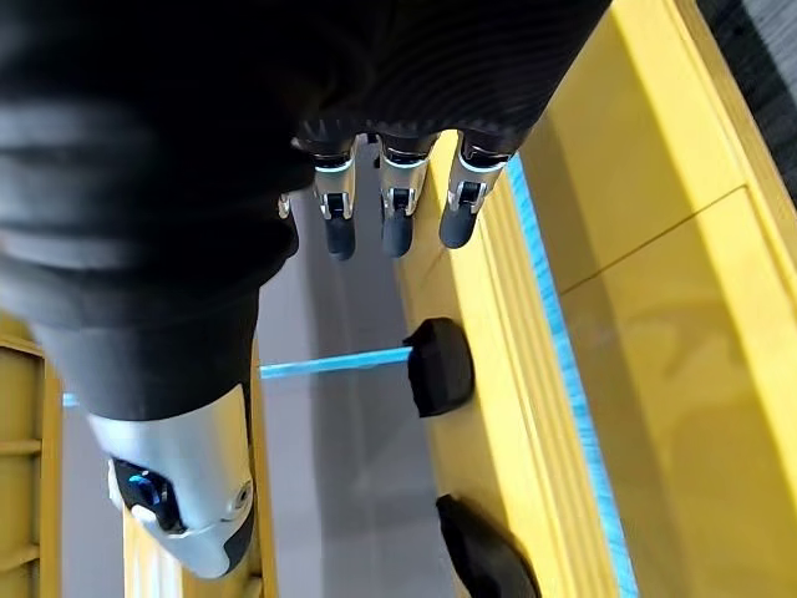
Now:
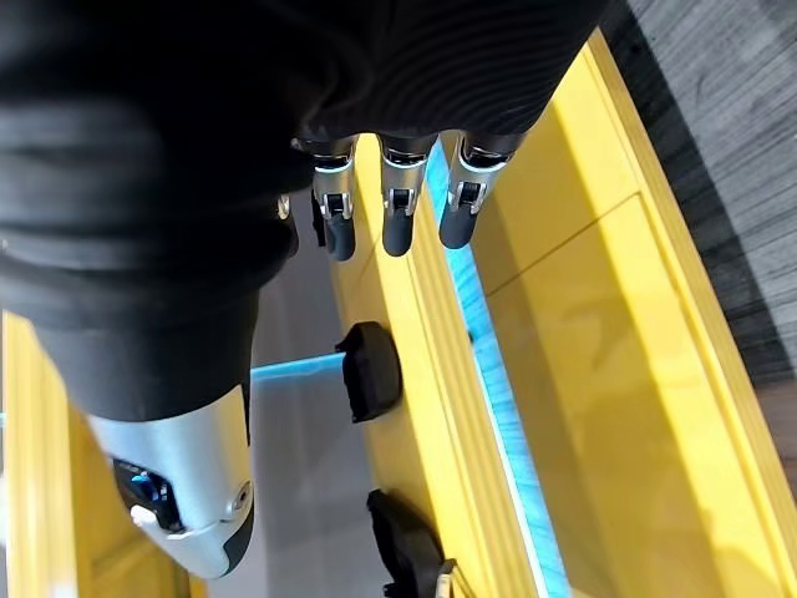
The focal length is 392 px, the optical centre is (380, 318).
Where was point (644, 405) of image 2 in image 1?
[743, 419]
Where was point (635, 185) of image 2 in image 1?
[741, 176]
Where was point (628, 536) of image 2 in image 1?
[714, 559]
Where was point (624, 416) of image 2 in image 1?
[718, 430]
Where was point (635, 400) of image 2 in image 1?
[733, 413]
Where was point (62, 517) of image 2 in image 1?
hidden
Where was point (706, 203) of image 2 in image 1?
out of view
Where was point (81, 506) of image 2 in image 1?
hidden
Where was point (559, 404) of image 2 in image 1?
[641, 413]
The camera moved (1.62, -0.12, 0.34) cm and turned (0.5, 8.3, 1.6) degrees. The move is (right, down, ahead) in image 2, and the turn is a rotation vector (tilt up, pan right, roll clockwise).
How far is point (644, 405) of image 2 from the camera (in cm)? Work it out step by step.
Same point in image 1: (743, 419)
Lens distortion: small
With the camera's turn undone = (743, 419) rotated by (-0.5, -8.3, -1.6) degrees = (652, 403)
Disparity in x = 652 - 644 = 8 px, too small to triangulate
Depth ~ 52.7 cm
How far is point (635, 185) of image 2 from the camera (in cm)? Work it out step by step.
Same point in image 1: (741, 176)
Lens distortion: small
With the camera's turn undone = (741, 176) rotated by (-0.5, -8.3, -1.6) degrees = (644, 187)
Disparity in x = 644 - 635 = 9 px, too small to triangulate
Depth ~ 49.5 cm
